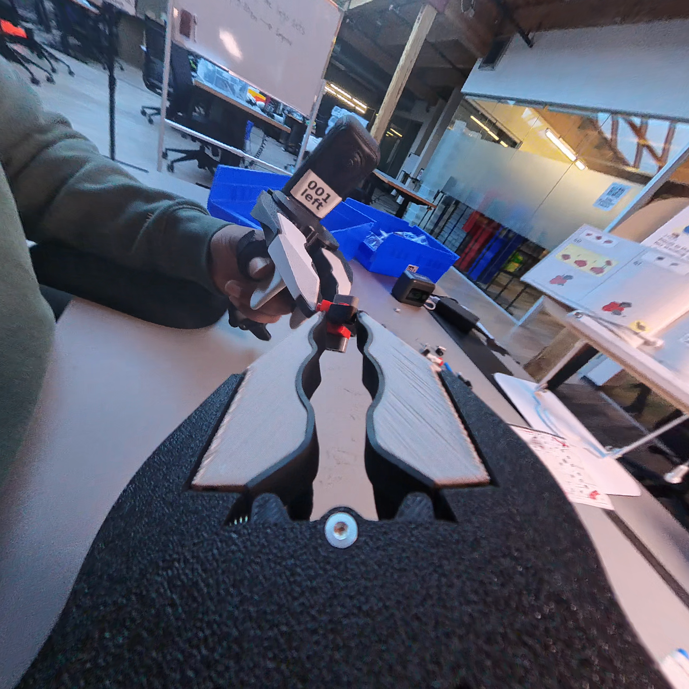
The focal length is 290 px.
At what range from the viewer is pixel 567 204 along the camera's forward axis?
3.606m

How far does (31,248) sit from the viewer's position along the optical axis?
26.6 cm

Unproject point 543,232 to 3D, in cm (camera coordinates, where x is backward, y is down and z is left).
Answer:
(-383.2, -148.7, -264.3)

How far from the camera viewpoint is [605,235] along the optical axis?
1.502 ft

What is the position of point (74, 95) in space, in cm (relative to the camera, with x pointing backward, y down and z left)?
(-304.6, -262.6, 284.5)

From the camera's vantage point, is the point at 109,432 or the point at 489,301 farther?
the point at 489,301

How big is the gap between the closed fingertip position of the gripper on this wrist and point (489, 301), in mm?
4689

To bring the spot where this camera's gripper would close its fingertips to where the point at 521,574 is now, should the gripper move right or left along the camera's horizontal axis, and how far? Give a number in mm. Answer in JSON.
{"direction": "right", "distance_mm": 29}

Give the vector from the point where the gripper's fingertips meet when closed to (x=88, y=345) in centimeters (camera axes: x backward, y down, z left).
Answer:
(-8.6, 1.5, 21.1)

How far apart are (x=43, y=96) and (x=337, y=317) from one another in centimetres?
435.7

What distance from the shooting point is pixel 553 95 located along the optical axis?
144.88 inches

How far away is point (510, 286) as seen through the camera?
4997mm

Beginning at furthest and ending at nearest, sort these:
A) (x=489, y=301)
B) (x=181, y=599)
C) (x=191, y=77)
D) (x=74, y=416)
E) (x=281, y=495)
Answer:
(x=489, y=301) → (x=191, y=77) → (x=74, y=416) → (x=281, y=495) → (x=181, y=599)

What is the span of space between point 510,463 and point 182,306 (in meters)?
0.317

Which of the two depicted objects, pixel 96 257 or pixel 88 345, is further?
pixel 96 257

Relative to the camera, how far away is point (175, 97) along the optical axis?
2.342m

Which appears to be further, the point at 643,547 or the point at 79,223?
the point at 643,547

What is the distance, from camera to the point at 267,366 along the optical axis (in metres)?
0.098

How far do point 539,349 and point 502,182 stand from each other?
2.733 meters

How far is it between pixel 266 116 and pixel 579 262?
280.5 cm

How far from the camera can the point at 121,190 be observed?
0.887ft

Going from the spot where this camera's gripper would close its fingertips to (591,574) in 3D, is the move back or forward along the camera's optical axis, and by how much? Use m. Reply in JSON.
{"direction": "back", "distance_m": 0.103}

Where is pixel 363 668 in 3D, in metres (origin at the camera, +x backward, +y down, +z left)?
(-0.038, 0.042, -0.002)

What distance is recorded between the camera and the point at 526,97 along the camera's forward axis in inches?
155.34

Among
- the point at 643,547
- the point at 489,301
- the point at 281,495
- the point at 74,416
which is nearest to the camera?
the point at 281,495

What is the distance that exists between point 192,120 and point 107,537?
3.339 m

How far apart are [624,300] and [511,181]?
16.452 feet
